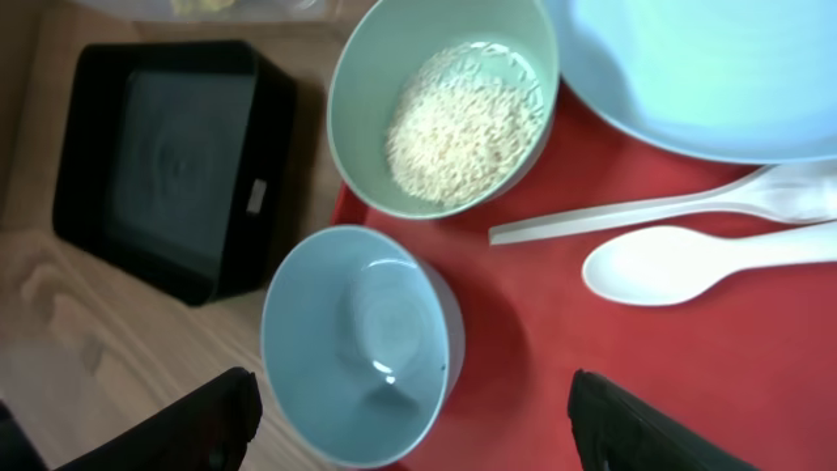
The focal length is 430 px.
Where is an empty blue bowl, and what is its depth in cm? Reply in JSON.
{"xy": [356, 343], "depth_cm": 26.3}
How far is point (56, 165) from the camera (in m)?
0.510
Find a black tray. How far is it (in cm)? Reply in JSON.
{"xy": [171, 156], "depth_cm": 38.2}
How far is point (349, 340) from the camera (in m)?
0.265
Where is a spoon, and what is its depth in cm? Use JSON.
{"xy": [692, 262], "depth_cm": 17.4}
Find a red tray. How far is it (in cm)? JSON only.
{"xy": [549, 353], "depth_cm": 20.9}
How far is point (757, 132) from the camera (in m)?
0.170
